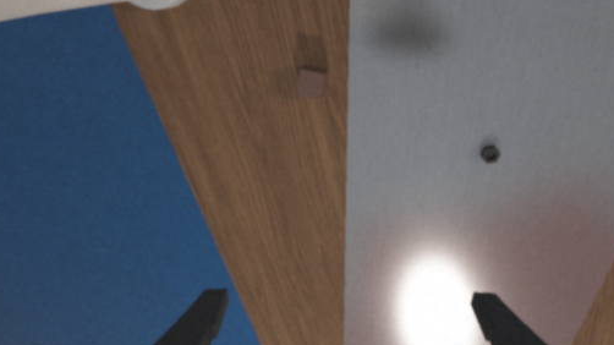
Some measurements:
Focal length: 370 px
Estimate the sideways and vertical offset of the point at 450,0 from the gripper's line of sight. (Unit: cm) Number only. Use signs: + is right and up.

(9.4, 8.4)

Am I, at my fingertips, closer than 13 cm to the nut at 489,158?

No

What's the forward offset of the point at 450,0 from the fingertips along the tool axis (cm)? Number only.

25.7

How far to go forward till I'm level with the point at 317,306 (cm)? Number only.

28.9

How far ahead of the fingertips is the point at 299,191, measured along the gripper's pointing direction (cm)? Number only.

28.8

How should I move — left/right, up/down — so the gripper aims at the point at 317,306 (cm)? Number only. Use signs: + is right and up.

(-3.1, -31.3)

